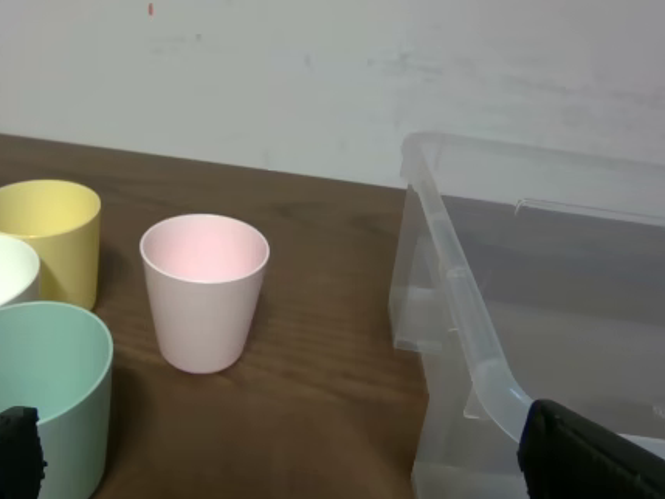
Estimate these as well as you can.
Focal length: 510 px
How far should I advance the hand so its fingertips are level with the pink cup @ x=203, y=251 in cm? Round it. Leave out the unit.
24
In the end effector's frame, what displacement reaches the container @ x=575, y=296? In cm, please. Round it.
25 right, 15 down and 29 forward
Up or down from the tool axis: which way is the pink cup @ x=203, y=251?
down
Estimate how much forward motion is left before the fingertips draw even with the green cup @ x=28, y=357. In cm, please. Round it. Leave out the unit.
13
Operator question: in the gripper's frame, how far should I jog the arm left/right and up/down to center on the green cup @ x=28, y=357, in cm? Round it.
12 left and 9 down
